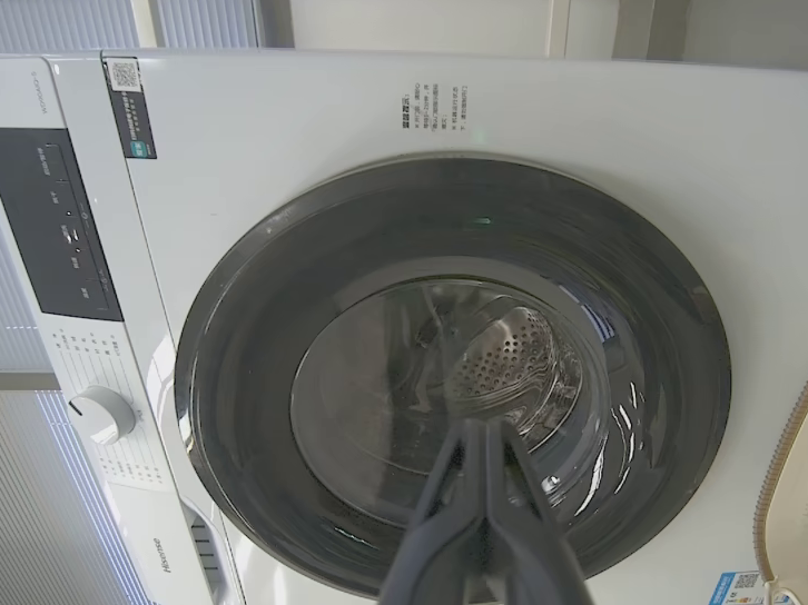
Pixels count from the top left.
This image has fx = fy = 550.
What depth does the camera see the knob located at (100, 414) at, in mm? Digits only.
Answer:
475
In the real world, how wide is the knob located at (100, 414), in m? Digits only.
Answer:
0.052
